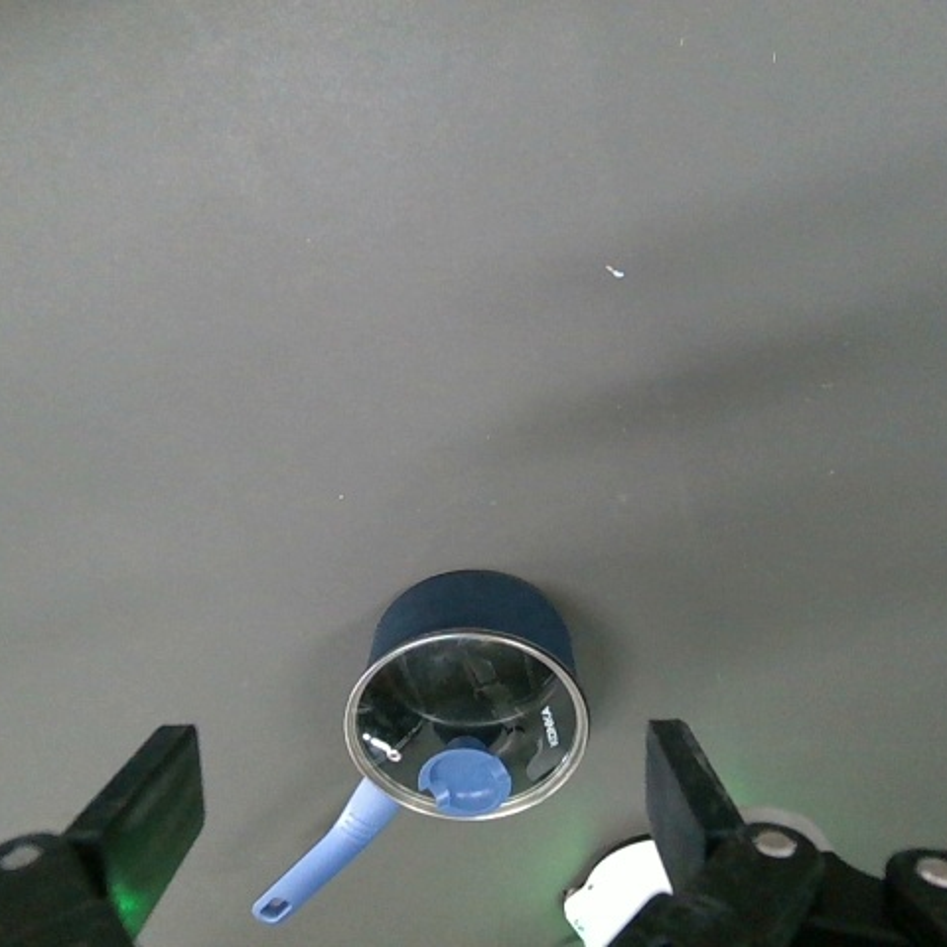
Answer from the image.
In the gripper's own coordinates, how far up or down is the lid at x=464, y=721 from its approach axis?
0.140 metres down

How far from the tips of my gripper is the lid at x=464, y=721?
0.391 metres

